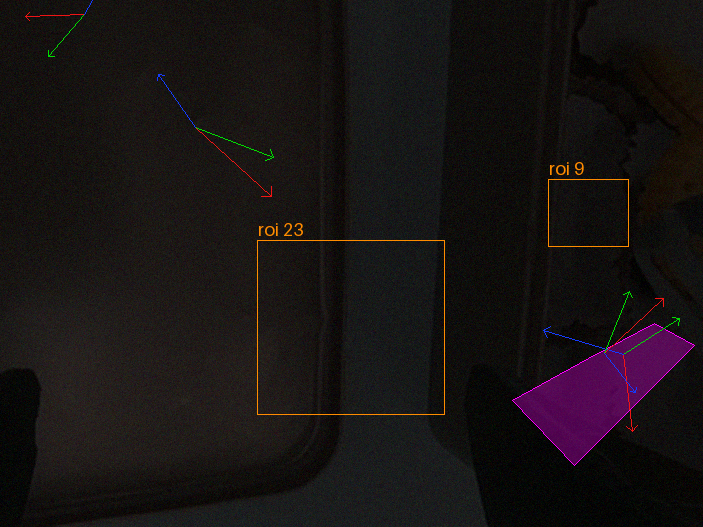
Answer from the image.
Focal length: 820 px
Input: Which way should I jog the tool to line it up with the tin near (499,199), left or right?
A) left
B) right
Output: B
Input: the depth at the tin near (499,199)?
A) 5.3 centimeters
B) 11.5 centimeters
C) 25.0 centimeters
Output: C
